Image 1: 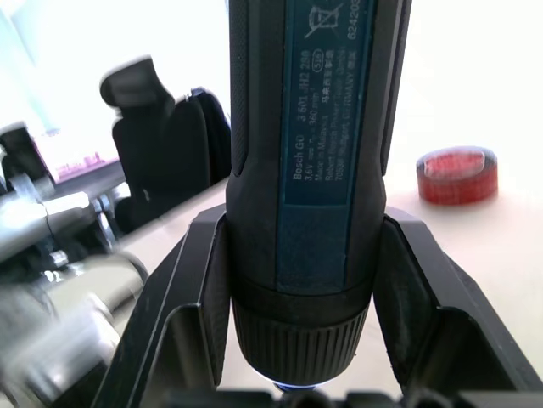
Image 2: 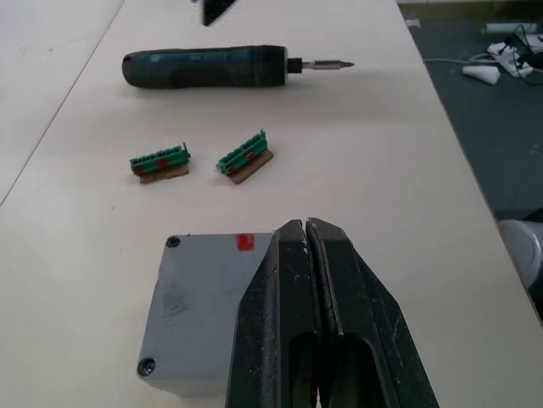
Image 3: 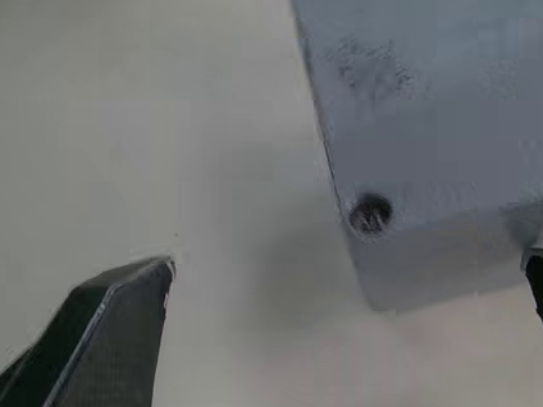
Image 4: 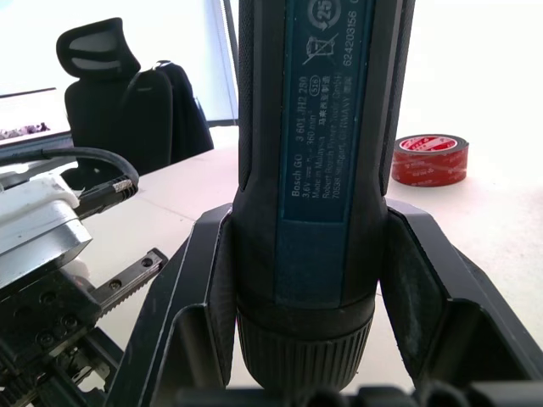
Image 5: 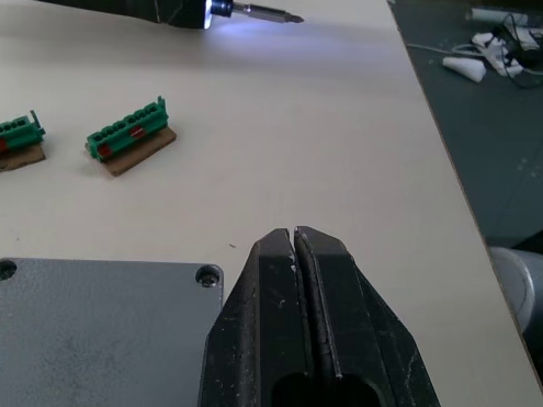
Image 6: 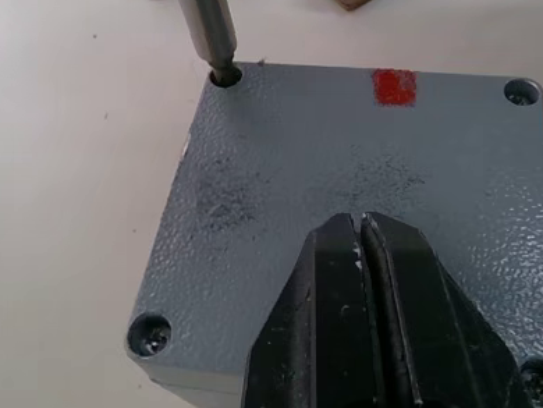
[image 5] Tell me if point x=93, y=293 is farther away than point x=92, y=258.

Nope

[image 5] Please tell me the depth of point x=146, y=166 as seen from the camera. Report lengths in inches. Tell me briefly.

Along the camera's viewing axis, point x=146, y=166 is 8 in out.

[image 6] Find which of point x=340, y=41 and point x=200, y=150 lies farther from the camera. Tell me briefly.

Between point x=340, y=41 and point x=200, y=150, the greater distance from the camera belongs to point x=340, y=41.

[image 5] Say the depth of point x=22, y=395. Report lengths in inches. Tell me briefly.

Point x=22, y=395 lies at roughly 4 in from the camera.

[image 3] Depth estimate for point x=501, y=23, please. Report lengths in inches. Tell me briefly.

Relative to the camera, point x=501, y=23 sits at a depth of 4 in.

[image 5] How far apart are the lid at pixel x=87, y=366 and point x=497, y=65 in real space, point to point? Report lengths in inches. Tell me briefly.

The lid at pixel x=87, y=366 and point x=497, y=65 are 61 in apart.

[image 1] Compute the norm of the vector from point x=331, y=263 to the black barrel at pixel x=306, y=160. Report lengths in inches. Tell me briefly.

The 3D distance between point x=331, y=263 and the black barrel at pixel x=306, y=160 comes to 1 in.

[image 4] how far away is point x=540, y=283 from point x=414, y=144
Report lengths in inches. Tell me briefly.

The distance from point x=414, y=144 to point x=540, y=283 is 11 in.

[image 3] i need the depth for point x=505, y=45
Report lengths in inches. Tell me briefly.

Along the camera's viewing axis, point x=505, y=45 is 4 in out.

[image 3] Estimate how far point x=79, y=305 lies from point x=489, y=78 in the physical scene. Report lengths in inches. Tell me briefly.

As the crow flies, point x=489, y=78 to point x=79, y=305 is 3 in.

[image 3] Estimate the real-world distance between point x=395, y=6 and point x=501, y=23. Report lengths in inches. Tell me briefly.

Point x=501, y=23 lies at a distance from point x=395, y=6 of about 1 in.

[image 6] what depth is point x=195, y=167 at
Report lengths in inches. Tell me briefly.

Point x=195, y=167 is at a depth of 4 in.

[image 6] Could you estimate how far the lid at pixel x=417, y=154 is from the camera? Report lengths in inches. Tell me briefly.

The lid at pixel x=417, y=154 has a depth from the camera of 4 in.

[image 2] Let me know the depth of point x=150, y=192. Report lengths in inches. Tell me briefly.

The estimated depth of point x=150, y=192 from the camera is 10 in.

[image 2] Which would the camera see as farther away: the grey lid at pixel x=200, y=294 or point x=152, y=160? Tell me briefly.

Comparing point x=152, y=160 and the grey lid at pixel x=200, y=294, the more distant object is point x=152, y=160.

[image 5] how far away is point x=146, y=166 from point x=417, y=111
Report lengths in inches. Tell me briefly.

The direct distance between point x=417, y=111 and point x=146, y=166 works out to 6 in.

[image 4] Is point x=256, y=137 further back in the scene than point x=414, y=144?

Nope

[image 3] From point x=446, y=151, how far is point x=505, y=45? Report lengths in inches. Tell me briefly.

Taking depth into account, point x=446, y=151 and point x=505, y=45 are 1 in apart.

